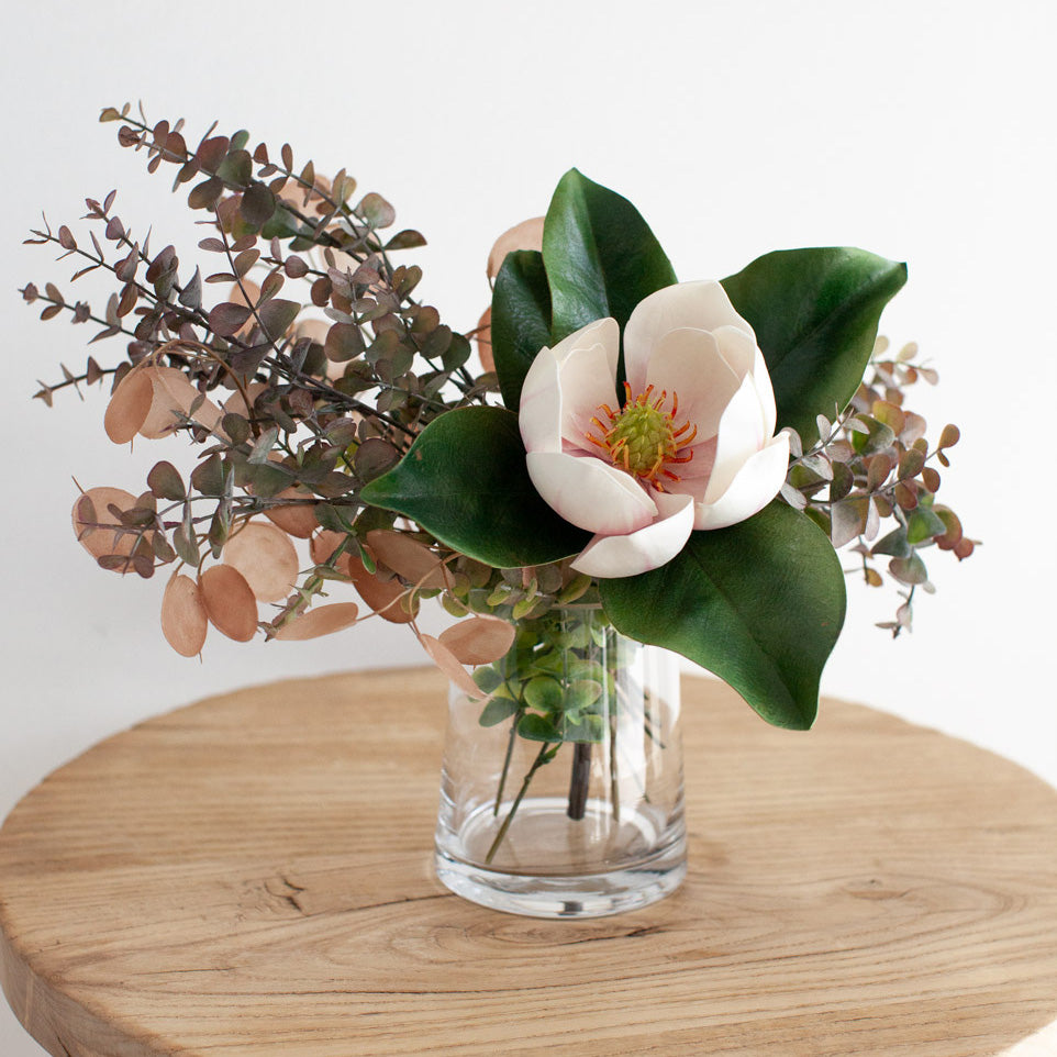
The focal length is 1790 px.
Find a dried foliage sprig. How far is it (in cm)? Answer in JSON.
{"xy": [881, 480], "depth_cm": 81.8}
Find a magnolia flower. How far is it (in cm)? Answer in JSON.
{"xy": [654, 429], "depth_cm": 79.6}
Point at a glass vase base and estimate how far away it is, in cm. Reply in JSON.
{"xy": [565, 871], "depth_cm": 91.2}
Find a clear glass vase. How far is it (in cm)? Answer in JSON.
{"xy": [566, 774], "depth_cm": 91.9}
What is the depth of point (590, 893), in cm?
91.5
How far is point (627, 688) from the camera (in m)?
0.910
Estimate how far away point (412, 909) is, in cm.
93.1
